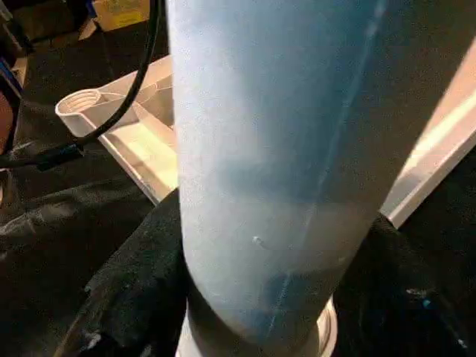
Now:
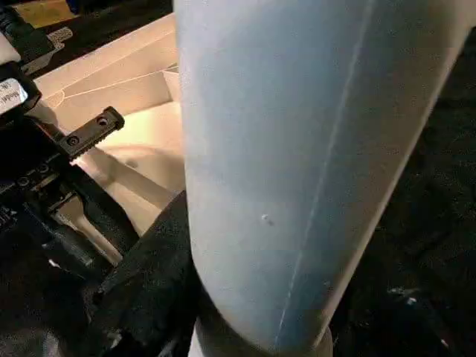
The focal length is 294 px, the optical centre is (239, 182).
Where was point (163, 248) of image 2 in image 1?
on the gripper
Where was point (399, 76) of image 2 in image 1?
on the gripper
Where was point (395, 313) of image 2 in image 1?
on the gripper
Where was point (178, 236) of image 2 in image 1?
on the gripper
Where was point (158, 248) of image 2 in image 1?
on the gripper
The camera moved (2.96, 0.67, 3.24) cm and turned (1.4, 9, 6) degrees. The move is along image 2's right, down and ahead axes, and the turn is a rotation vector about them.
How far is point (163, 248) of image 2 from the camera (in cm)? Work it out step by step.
Same point in image 1: it moves with the camera, so can't triangulate
Estimated depth ≈ 7.0 cm
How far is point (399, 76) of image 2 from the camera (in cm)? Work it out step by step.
Same point in image 1: it moves with the camera, so can't triangulate
Estimated depth ≈ 3.9 cm
